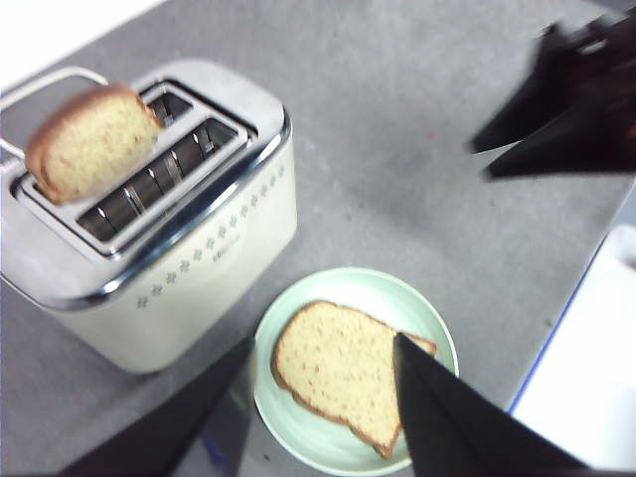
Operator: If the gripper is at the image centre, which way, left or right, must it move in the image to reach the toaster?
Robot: left
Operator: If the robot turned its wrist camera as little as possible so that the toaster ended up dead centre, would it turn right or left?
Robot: left
